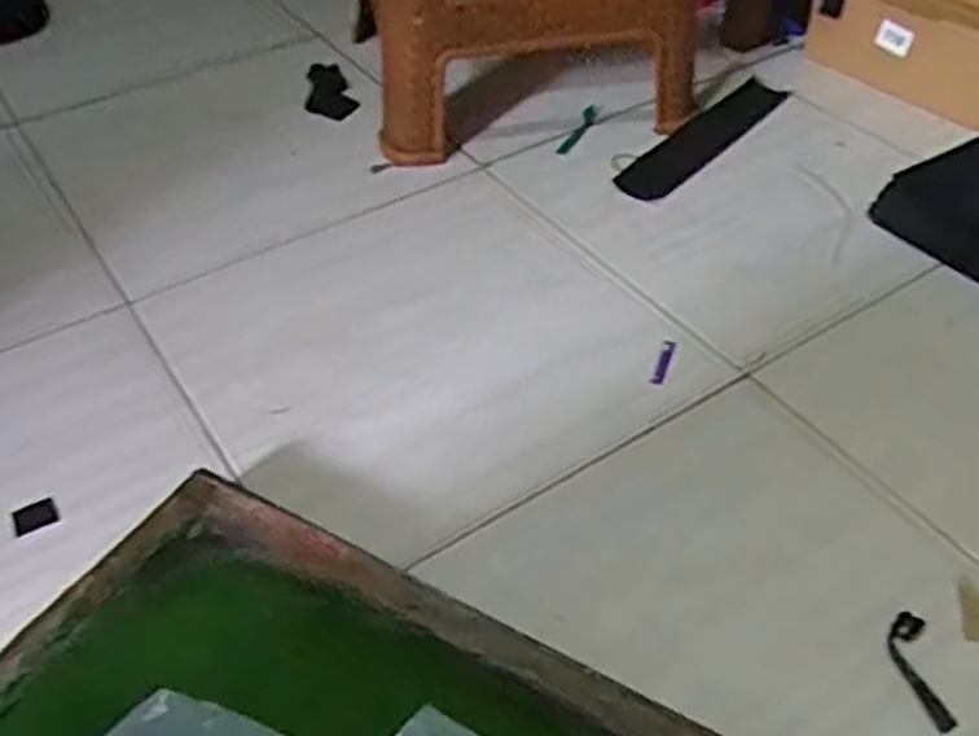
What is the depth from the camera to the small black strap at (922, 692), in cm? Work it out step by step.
Opposite edges: (901, 611), (940, 733)
True size across the line of sight: about 8.2 cm
Size in pixels = sqrt((940 - 901)^2 + (733 - 611)^2) = 128 px
Focal length: about 930 px
Distance from the camera = focal length * true size / size in pixels = 930 * 8.2 / 128 = 59.6 cm
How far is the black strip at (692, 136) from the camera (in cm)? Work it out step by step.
Opposite edges: (627, 195), (770, 87)
True size across the line of sight: about 20.5 cm
Size in pixels = sqrt((770 - 627)^2 + (195 - 87)^2) = 179 px
Distance from the camera = focal length * true size / size in pixels = 930 * 20.5 / 179 = 106.5 cm
